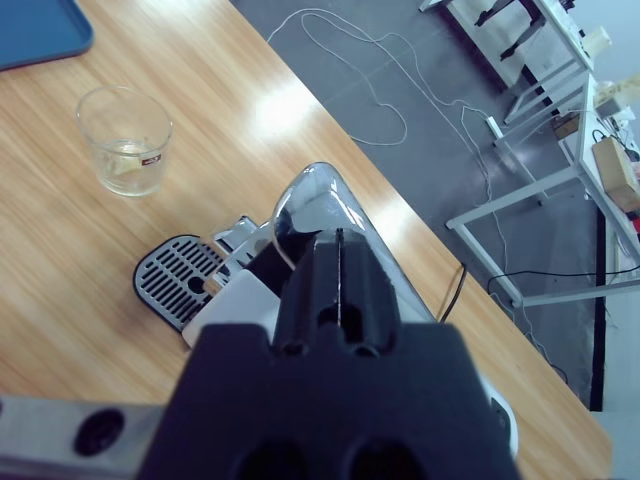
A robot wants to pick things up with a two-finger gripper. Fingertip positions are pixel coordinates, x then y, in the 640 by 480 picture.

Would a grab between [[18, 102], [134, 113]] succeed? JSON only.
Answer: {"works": false, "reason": "finger_hits_object"}

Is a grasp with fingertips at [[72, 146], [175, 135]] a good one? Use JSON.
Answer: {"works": true}

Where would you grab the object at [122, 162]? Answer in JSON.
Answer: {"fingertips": [[66, 131], [178, 142]]}

